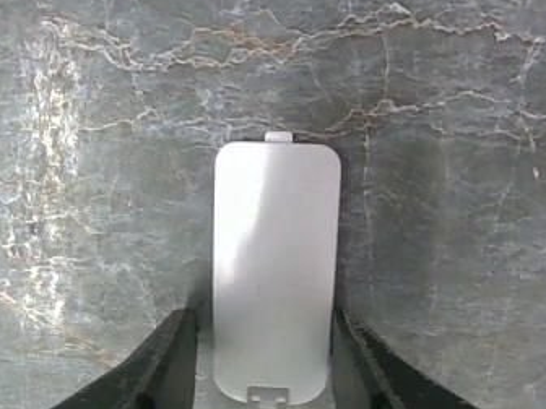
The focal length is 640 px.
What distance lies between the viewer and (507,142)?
13.8 centimetres

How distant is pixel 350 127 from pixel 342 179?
0.038ft

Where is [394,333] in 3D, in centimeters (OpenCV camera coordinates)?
(2.9, 3.1, 15.1)

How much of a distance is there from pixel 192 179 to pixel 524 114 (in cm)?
7.3

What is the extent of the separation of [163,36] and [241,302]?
0.198ft

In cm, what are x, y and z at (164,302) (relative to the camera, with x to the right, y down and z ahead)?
(-2.6, 2.4, 15.1)

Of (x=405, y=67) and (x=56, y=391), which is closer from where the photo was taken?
(x=405, y=67)

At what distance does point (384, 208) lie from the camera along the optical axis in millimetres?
143

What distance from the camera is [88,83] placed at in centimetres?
13.8

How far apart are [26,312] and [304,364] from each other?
69 millimetres

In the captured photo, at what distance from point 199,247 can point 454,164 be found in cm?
6.0

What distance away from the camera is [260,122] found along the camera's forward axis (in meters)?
0.14

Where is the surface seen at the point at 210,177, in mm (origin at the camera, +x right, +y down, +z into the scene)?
(-14, -6, 143)

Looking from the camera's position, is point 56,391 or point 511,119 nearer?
point 511,119

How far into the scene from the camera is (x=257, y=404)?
15.6 cm

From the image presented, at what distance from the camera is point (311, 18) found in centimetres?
13.3

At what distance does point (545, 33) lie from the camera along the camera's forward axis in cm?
13.3

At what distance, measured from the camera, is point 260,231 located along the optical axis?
0.14 m

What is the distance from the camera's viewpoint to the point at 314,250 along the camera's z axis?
0.14m

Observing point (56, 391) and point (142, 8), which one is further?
point (56, 391)
